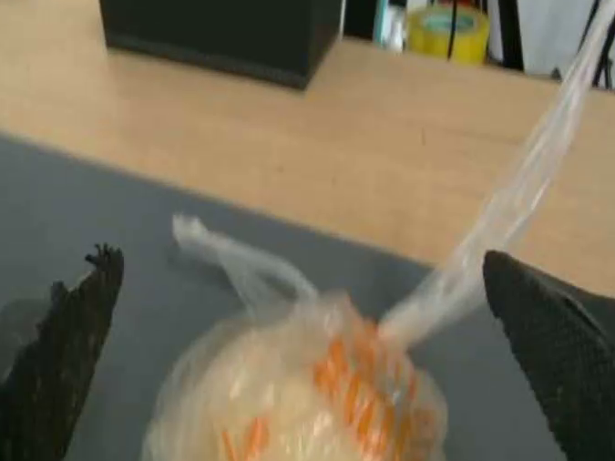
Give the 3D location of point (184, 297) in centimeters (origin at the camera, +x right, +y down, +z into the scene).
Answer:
(-5.8, 2.4, 20.4)

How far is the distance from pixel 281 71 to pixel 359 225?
15.7 cm

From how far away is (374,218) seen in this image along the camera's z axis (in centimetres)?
25.4

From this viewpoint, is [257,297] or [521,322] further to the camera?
[257,297]

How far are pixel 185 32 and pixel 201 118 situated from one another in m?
0.106

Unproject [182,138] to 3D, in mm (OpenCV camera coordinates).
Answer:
(-84, -46, 295)

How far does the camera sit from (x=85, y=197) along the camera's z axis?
0.246m

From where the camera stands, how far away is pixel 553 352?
0.330ft

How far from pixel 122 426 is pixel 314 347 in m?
0.092

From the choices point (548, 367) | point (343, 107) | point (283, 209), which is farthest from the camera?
point (343, 107)

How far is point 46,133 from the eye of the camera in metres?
0.288

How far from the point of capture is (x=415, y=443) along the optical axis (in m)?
0.118

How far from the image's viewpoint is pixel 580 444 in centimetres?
9.2

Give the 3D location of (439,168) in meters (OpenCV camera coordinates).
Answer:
(0.083, -0.029, 0.291)

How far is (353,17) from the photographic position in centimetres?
60.6

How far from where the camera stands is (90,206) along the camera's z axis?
24.1cm

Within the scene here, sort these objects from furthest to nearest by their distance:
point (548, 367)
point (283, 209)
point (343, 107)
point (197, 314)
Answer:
point (343, 107), point (283, 209), point (197, 314), point (548, 367)

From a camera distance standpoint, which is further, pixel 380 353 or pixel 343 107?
pixel 343 107

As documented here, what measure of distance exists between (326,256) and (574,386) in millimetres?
144

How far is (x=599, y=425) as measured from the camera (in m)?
0.087

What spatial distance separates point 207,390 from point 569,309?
8.4cm

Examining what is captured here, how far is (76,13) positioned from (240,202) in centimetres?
30.2

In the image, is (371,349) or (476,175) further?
(476,175)
